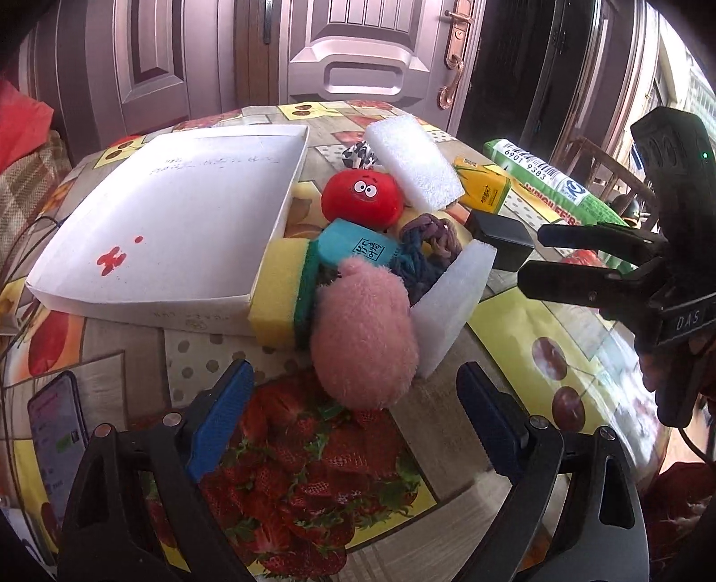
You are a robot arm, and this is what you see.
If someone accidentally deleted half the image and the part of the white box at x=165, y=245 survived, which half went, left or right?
right
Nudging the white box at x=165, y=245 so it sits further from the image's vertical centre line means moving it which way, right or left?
left
